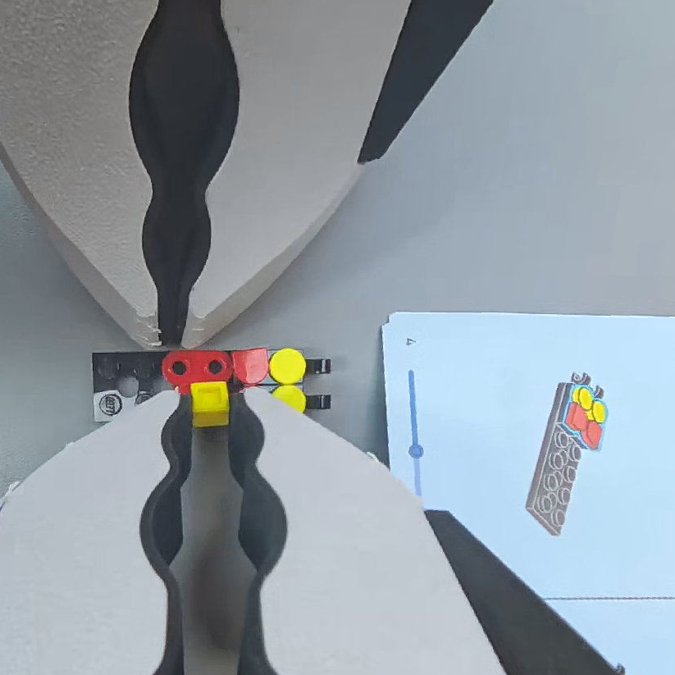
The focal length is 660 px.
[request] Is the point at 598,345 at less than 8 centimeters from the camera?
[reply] No
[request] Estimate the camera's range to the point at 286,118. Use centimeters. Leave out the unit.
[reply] 10.9
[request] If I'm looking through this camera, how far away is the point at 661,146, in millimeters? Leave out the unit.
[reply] 179
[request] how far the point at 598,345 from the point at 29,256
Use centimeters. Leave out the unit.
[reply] 13.4
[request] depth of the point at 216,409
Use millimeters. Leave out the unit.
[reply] 142
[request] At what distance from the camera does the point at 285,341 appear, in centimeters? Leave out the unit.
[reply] 15.8
